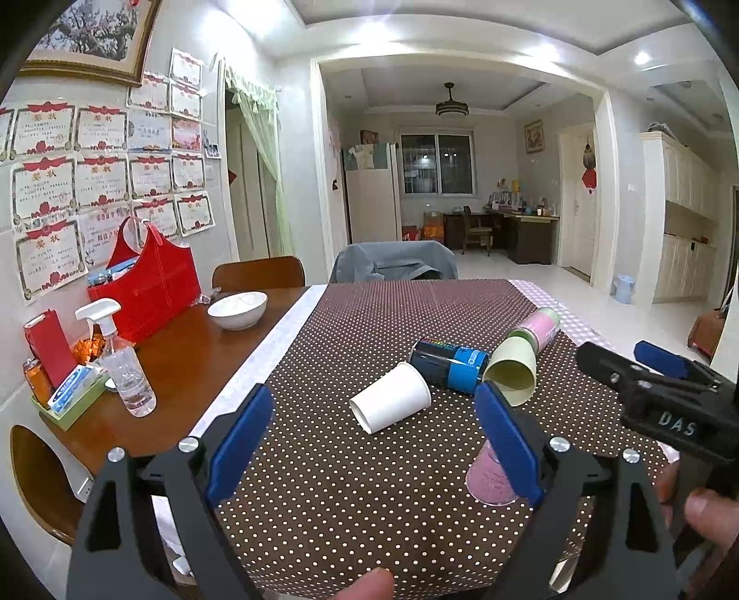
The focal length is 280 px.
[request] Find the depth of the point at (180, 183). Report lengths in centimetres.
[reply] 101.8 centimetres
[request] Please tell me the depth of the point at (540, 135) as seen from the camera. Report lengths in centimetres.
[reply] 331.7 centimetres
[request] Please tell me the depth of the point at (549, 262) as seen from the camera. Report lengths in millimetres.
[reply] 3623 millimetres
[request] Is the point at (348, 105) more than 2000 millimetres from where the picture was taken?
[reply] yes
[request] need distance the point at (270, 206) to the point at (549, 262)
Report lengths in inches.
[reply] 149.8 inches
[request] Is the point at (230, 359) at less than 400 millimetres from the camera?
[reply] no
